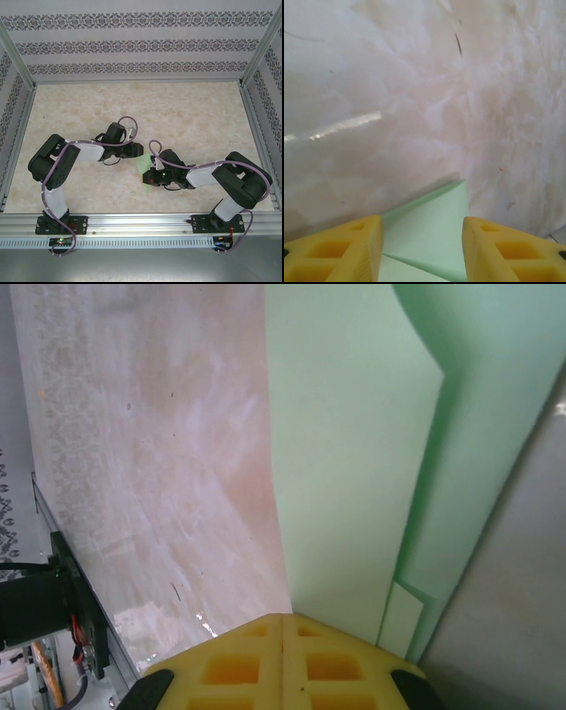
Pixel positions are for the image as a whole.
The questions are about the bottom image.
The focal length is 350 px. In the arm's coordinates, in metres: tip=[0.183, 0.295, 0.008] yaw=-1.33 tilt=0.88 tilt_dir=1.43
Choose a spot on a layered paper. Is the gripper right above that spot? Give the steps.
Layered paper: at (354, 461)
Spot straight below the gripper: (295, 628)
Offset right in the picture ≈ 0.023 m
Offset up in the picture ≈ 0.046 m
Picture right, in the arm's axes = (cos(yaw), sin(yaw)) = (cos(-1.33), sin(-1.33)) = (0.238, -0.971)
Picture up, in the arm's axes = (-sin(yaw), cos(yaw)) = (0.971, 0.238)
Move = offset right * picture right + offset up * picture up = 0.023 * (0.238, -0.971) + 0.046 * (0.971, 0.238) = (0.050, -0.011) m
Target = tip + move = (0.183, 0.295) + (0.050, -0.011) = (0.233, 0.284) m
Length of the move = sqrt(0.050^2 + (-0.011)^2) = 0.051 m
Lined up (within 0.02 m)? 0.051 >= 0.02, so no
